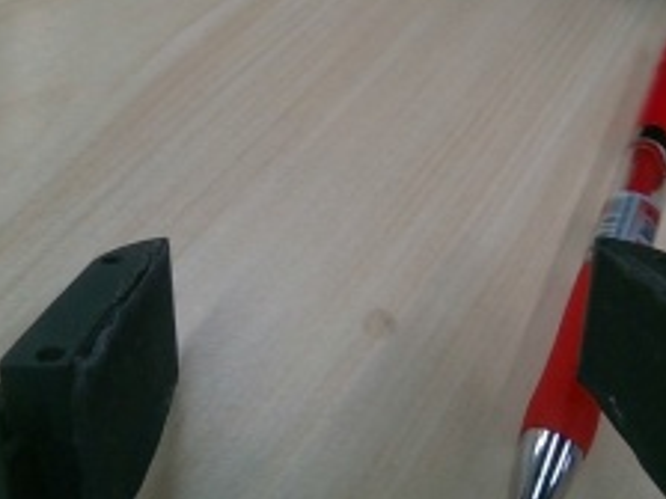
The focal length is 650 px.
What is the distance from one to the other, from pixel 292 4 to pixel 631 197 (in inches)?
3.85

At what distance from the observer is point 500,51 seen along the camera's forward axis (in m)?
0.174

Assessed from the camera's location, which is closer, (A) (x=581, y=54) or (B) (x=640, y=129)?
(B) (x=640, y=129)

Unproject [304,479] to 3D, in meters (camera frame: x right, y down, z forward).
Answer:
(-0.005, 0.038, 0.108)

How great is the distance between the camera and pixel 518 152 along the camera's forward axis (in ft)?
0.509

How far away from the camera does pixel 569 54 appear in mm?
178

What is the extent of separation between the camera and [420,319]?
12.7 cm

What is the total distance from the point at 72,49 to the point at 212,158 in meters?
0.047

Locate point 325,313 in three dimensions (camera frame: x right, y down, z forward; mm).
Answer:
(-2, 12, 125)

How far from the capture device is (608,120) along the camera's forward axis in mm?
166

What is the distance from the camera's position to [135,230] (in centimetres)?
12.8

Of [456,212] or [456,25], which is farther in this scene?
[456,25]

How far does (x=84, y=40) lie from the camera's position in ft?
0.504

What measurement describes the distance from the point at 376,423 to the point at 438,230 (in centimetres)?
4.5

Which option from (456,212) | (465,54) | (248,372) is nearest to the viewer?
(248,372)

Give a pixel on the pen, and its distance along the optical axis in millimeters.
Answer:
(643, 176), 146 millimeters

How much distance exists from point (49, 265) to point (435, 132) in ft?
0.298

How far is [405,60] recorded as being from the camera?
0.545 ft
